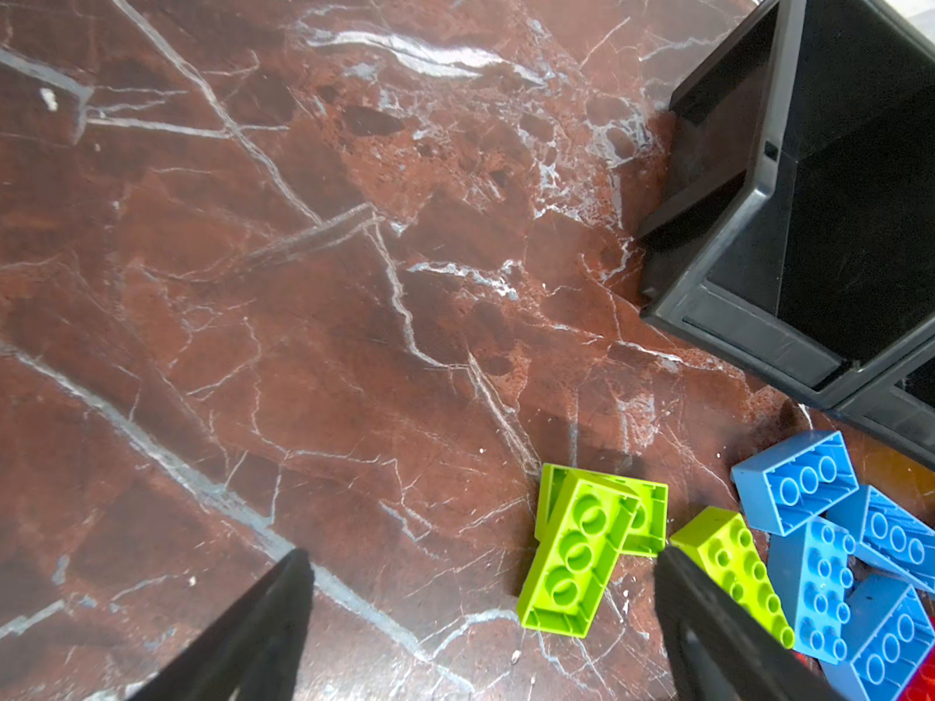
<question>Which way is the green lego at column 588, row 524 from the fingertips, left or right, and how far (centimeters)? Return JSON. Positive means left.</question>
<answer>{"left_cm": -4.6}</answer>
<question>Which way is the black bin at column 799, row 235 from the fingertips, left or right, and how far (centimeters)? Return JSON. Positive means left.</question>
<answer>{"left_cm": -20.4}</answer>
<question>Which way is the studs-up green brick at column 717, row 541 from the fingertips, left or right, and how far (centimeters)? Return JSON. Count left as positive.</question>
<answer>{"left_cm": -11.4}</answer>
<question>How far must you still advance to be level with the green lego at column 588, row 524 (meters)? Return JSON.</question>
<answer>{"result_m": 0.057}</answer>
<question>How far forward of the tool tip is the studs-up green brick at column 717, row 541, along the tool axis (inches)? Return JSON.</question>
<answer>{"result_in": 2.7}</answer>
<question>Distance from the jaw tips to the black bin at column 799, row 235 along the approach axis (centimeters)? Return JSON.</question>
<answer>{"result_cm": 19.5}</answer>
